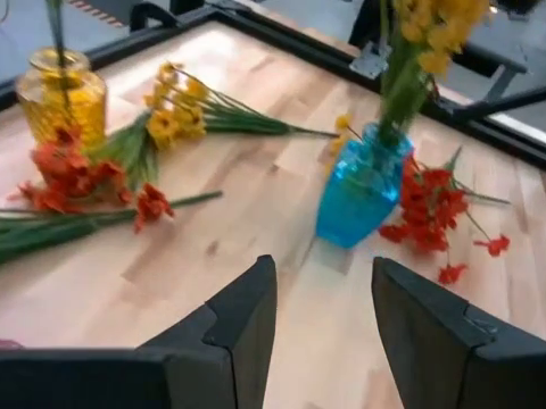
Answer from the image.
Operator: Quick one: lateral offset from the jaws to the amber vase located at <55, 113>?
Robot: Left by 22 centimetres
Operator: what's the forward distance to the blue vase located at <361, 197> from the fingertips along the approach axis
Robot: Approximately 22 centimetres
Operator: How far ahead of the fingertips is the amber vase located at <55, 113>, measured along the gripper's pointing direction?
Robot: Approximately 24 centimetres
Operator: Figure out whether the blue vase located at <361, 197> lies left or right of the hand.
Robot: Right
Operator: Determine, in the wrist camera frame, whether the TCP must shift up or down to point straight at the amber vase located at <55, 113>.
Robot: Up
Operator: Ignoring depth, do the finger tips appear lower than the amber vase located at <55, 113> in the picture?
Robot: Yes
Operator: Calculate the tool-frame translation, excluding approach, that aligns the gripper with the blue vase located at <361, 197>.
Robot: Right by 5 centimetres; down by 5 centimetres
